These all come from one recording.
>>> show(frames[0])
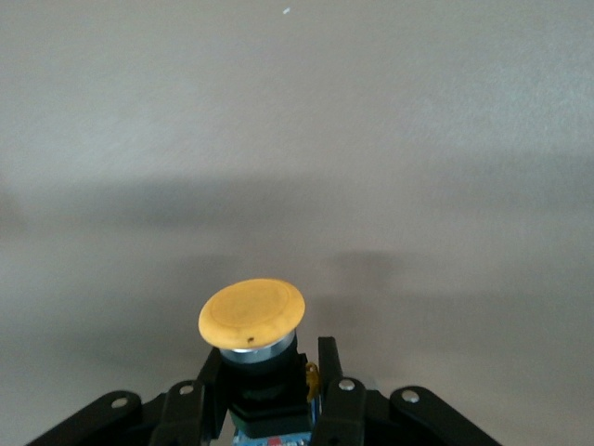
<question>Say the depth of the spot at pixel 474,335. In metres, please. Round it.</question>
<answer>~0.21m.</answer>
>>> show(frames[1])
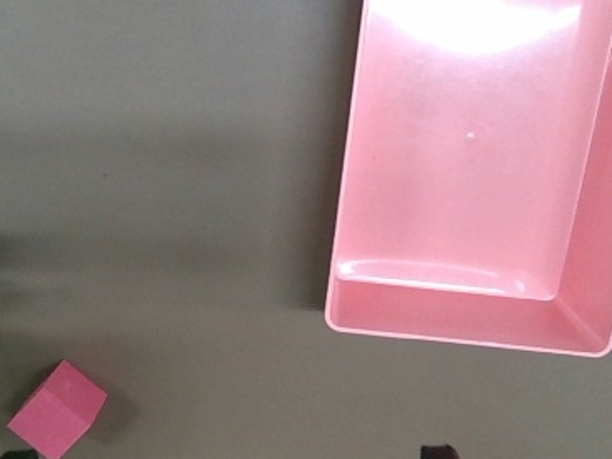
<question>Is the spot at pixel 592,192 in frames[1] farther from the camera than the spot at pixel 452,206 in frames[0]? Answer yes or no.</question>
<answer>Yes.</answer>
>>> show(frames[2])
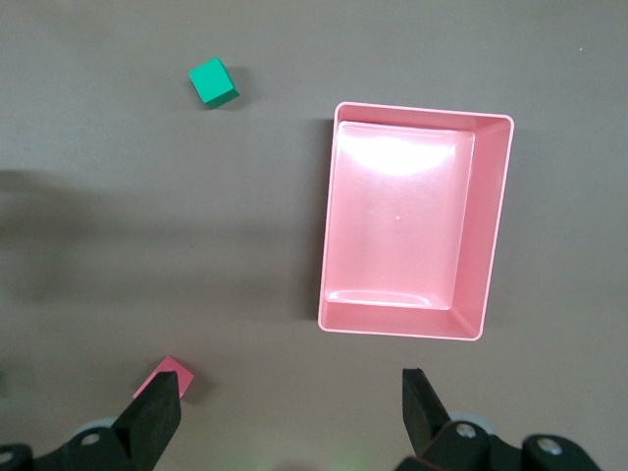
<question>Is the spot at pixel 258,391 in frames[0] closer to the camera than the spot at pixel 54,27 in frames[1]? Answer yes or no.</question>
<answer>Yes.</answer>
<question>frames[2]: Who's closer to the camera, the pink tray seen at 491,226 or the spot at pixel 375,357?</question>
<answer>The pink tray seen at 491,226.</answer>
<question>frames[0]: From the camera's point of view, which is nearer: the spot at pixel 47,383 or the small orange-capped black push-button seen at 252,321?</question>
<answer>The small orange-capped black push-button seen at 252,321.</answer>
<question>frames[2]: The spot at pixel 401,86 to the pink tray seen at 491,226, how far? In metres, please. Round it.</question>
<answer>~0.25m.</answer>
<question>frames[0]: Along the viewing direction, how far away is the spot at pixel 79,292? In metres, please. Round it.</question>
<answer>~0.25m.</answer>
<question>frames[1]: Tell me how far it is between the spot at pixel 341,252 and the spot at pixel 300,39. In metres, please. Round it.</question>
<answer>~0.20m.</answer>
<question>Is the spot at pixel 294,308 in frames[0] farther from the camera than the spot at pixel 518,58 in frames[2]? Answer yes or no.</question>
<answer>No.</answer>
